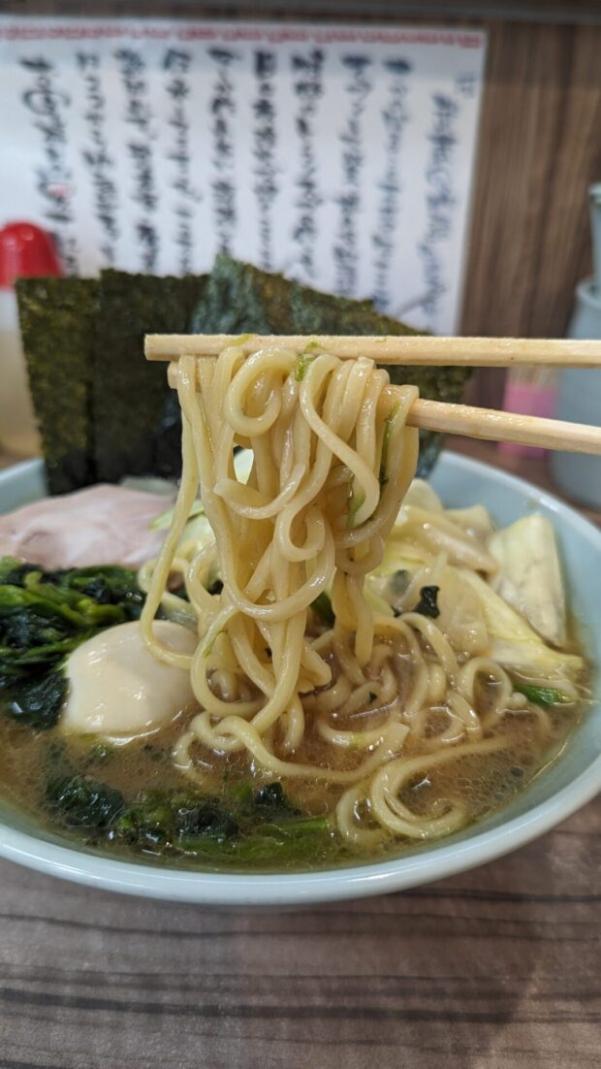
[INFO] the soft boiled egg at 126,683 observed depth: 257 mm
